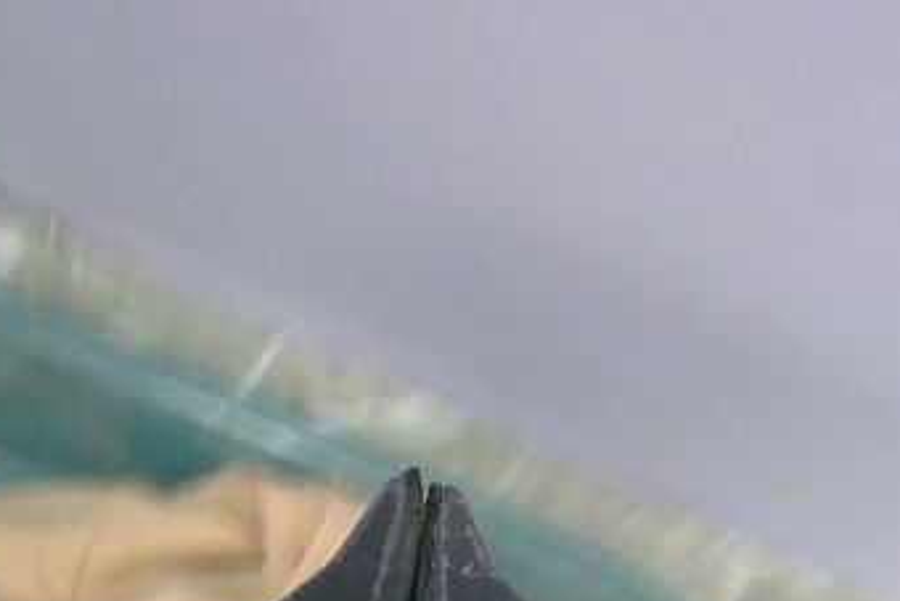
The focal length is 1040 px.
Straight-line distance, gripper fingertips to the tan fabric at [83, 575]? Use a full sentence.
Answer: The gap from the gripper tips to the tan fabric at [83, 575] is around 9.2 in.
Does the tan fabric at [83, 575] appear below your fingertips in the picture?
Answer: Yes.
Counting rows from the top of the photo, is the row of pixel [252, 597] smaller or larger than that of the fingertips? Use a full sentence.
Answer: The row number is larger for pixel [252, 597].
